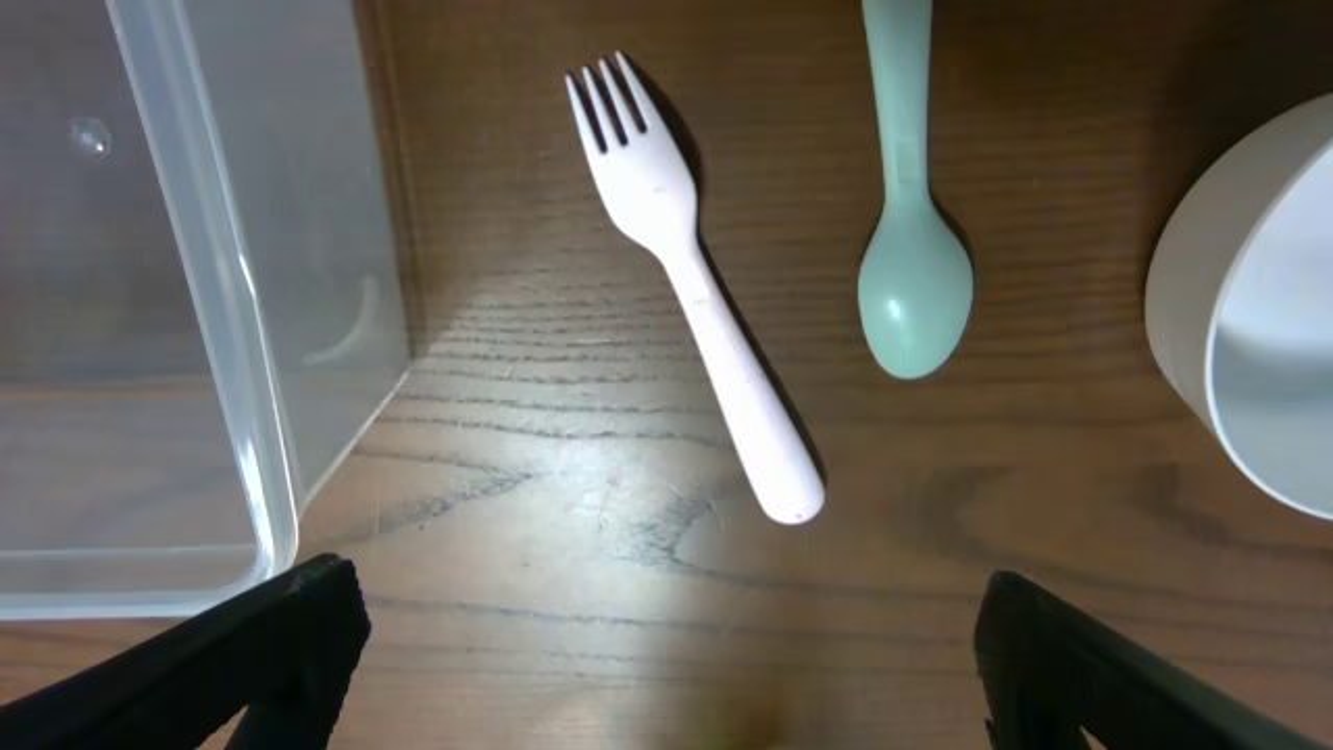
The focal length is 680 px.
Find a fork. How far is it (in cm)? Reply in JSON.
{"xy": [640, 173], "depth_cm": 18.7}
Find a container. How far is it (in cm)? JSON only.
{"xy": [182, 492], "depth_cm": 24.0}
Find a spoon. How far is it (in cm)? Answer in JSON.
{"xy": [913, 288], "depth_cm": 19.8}
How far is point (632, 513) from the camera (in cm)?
23.9
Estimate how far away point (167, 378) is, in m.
0.223
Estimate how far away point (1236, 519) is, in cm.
23.3
